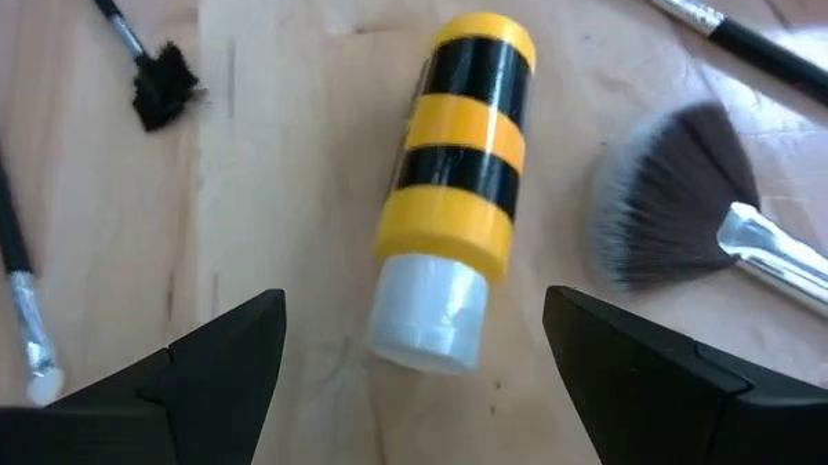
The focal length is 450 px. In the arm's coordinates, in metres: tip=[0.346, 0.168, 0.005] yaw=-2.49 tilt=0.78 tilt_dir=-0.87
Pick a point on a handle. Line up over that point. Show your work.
Handle: pixel (777, 258)
Spot straight below the gripper: (428, 311)
Error right in the image: about 0.098 m
Error up in the image: about 0.017 m
Image right, in the arm's axes = (cos(yaw), sin(yaw)) = (cos(-2.49), sin(-2.49)) = (-0.795, -0.606)
Image up, in the arm's axes = (-sin(yaw), cos(yaw)) = (0.606, -0.795)
Move = error right * image right + error up * image up = 0.098 * (-0.795, -0.606) + 0.017 * (0.606, -0.795) = (-0.068, -0.073) m
New position = tip + move = (0.346, 0.168) + (-0.068, -0.073) = (0.278, 0.095) m
Distance to move = sqrt((-0.068)^2 + (-0.073)^2) = 0.100 m
Lined up before the move (within 0.02 m)? 0.100 >= 0.02, so no
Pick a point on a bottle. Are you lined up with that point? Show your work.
Bottle: pixel (443, 246)
Spot straight below the gripper: (428, 311)
Error right in the image: about 0.003 m
Error up in the image: about 0.010 m
Image right, in the arm's axes = (cos(yaw), sin(yaw)) = (cos(-2.49), sin(-2.49)) = (-0.795, -0.606)
Image up, in the arm's axes = (-sin(yaw), cos(yaw)) = (0.606, -0.795)
Move = error right * image right + error up * image up = 0.003 * (-0.795, -0.606) + 0.010 * (0.606, -0.795) = (0.004, -0.010) m
New position = tip + move = (0.346, 0.168) + (0.004, -0.010) = (0.350, 0.158) m
Distance to move = sqrt(0.004^2 + (-0.010)^2) = 0.011 m
Lined up (within 0.02 m)? 0.011 < 0.02, so yes
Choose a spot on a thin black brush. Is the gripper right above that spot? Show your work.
Thin black brush: pixel (167, 82)
Spot straight below the gripper: (428, 311)
Error right in the image: about -0.083 m
Error up in the image: about 0.078 m
Image right, in the arm's axes = (cos(yaw), sin(yaw)) = (cos(-2.49), sin(-2.49)) = (-0.795, -0.606)
Image up, in the arm's axes = (-sin(yaw), cos(yaw)) = (0.606, -0.795)
Move = error right * image right + error up * image up = -0.083 * (-0.795, -0.606) + 0.078 * (0.606, -0.795) = (0.113, -0.012) m
New position = tip + move = (0.346, 0.168) + (0.113, -0.012) = (0.459, 0.156) m
Distance to move = sqrt(0.113^2 + (-0.012)^2) = 0.114 m
Lined up (within 0.02 m)? 0.114 >= 0.02, so no
